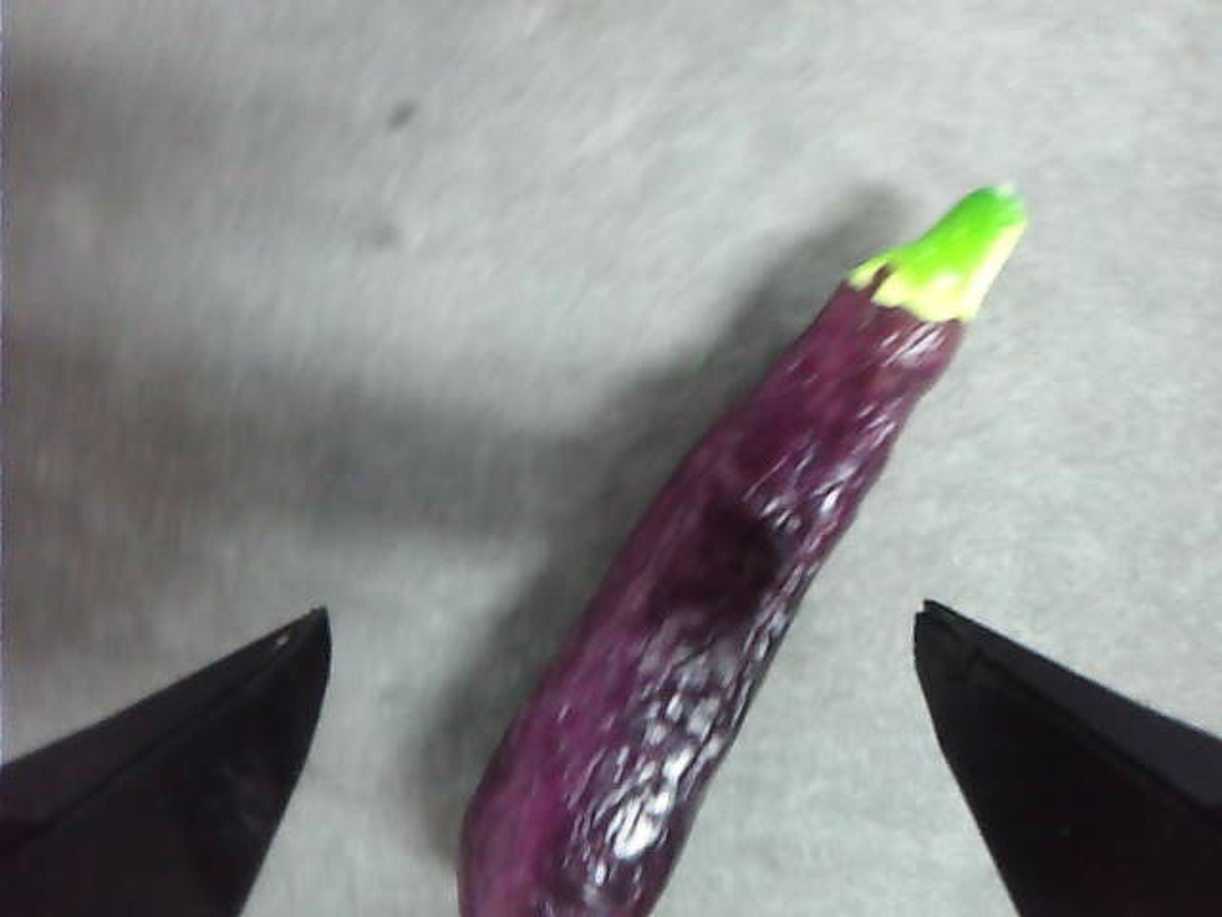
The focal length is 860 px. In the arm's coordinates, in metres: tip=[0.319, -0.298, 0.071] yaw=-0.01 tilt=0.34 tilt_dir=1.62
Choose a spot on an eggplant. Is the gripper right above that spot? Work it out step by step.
Eggplant: pixel (716, 614)
Going straight down, the gripper lands at: (628, 598)
Gap right in the picture ~ 0.017 m
Gap up in the picture ~ -0.003 m
Picture right, in the arm's axes = (cos(yaw), sin(yaw)) = (cos(-0.01), sin(-0.01)) = (1.000, -0.010)
Picture up, in the arm's axes = (-sin(yaw), cos(yaw)) = (0.010, 1.000)
Move = gap right * picture right + gap up * picture up = 0.017 * (1.000, -0.010) + (-0.003) * (0.010, 1.000) = (0.017, -0.003) m
Target = tip + move = (0.319, -0.298) + (0.017, -0.003) = (0.336, -0.301) m
Length of the move = sqrt(0.017**2 + (-0.003)**2) = 0.017 m
Lined up (within 0.02 m)? 0.017 < 0.02, so yes
